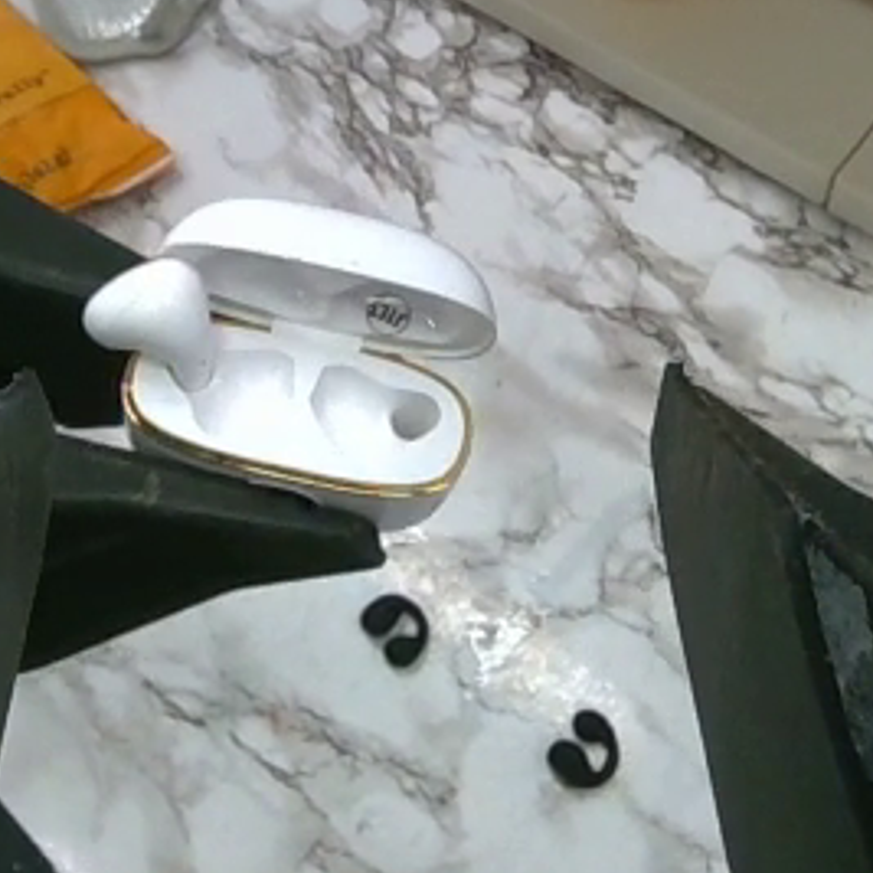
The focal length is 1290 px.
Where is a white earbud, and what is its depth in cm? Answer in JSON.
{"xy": [148, 308], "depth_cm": 18.6}
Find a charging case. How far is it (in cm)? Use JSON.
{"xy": [322, 407], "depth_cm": 19.6}
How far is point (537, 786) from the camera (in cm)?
45.2
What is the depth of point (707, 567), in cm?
12.4
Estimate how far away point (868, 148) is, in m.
0.532
